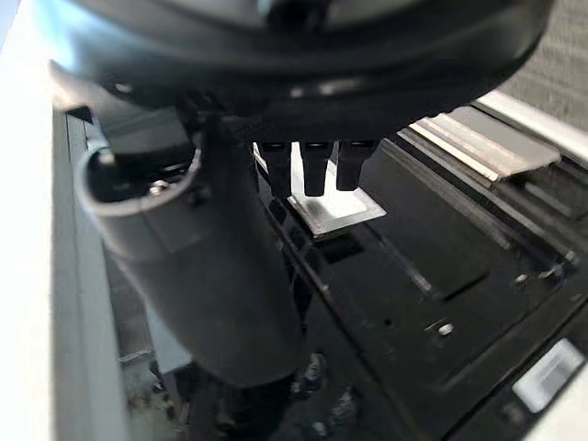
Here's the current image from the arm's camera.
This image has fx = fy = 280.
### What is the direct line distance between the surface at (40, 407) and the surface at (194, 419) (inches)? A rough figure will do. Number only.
2

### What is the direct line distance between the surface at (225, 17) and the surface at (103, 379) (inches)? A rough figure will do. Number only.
5

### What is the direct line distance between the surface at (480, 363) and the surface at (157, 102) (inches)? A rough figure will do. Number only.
7

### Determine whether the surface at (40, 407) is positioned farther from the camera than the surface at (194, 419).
No

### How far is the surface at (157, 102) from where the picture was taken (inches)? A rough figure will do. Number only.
2

